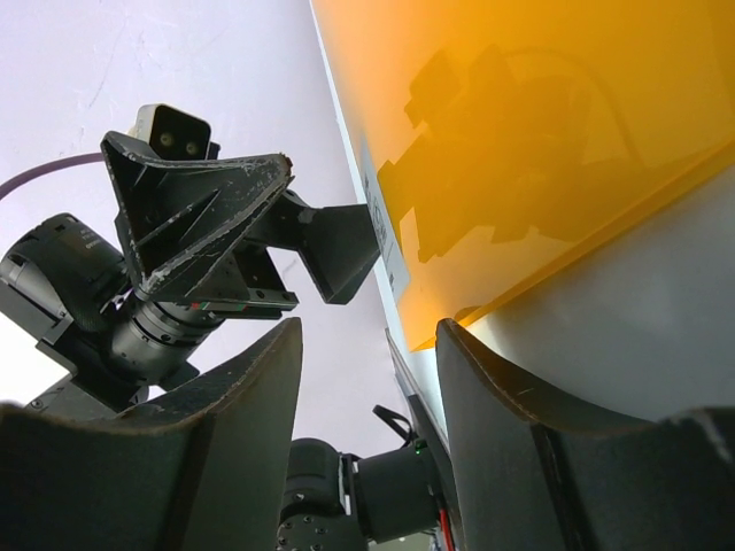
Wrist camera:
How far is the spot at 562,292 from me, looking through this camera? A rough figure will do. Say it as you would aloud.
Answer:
ten centimetres
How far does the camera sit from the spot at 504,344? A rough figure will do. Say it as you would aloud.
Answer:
fourteen centimetres
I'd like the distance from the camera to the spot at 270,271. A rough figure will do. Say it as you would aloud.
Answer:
twenty-nine centimetres
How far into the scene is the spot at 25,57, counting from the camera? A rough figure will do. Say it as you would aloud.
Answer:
fifty-six centimetres
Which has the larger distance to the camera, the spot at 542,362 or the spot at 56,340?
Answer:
the spot at 56,340
